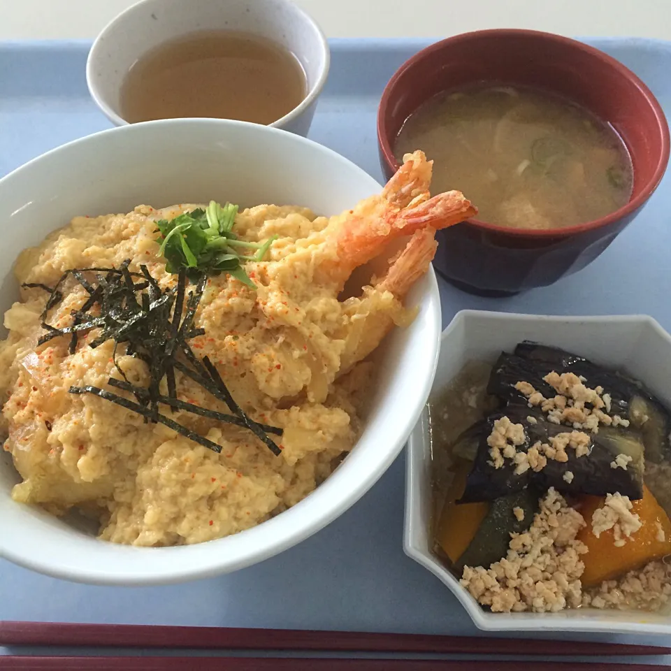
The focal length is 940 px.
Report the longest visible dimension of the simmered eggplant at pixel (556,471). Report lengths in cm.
6.2 cm end to end.
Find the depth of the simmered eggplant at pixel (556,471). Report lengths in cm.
34.7 cm from the camera.
